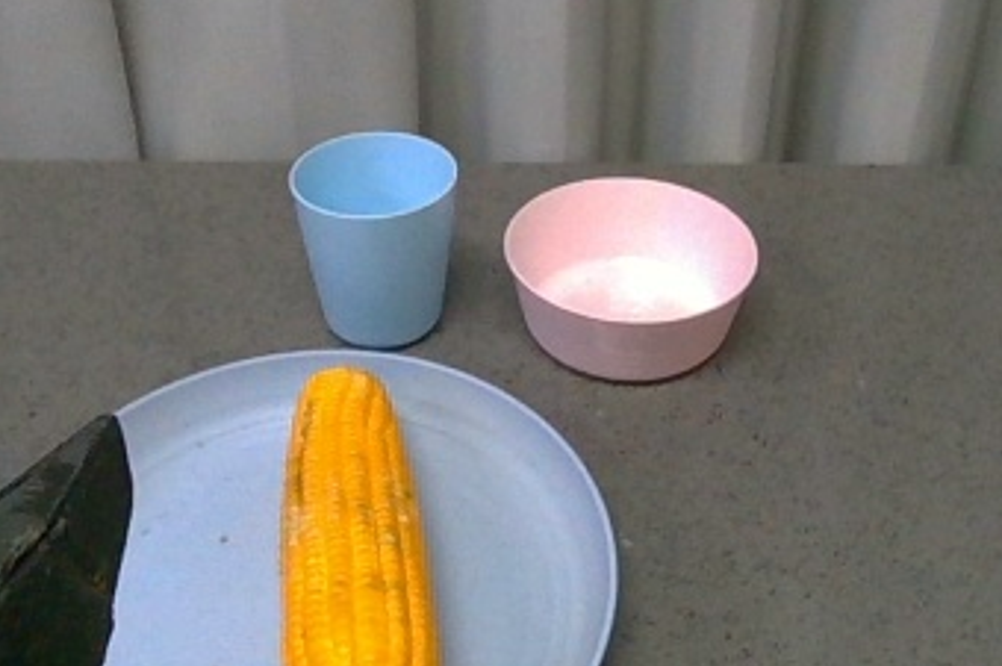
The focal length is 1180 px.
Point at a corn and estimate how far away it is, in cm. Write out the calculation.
Position in the image: (358, 593)
Endpoints: (284, 563), (422, 548)
Apparent size = sqrt((422 - 284)^2 + (563 - 548)^2) = 139 px
Real size ≈ 4.6 cm
Distance = focal length * real size / apparent size = 1180 * 4.6 / 139 = 39.1 cm
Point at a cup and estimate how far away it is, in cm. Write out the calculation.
Position in the image: (384, 299)
Endpoints: (305, 238), (449, 238)
Apparent size = 449 - 305 = 144 px
Real size ≈ 6.5 cm
Distance = focal length * real size / apparent size = 1180 * 6.5 / 144 = 53.3 cm
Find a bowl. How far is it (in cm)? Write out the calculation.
Position in the image: (632, 269)
Endpoints: (517, 279), (750, 279)
Apparent size = 750 - 517 = 233 px
Real size ≈ 11.2 cm
Distance = focal length * real size / apparent size = 1180 * 11.2 / 233 = 56.7 cm
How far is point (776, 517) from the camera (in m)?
0.47
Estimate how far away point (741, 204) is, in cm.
68.1
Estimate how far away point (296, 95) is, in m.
0.70
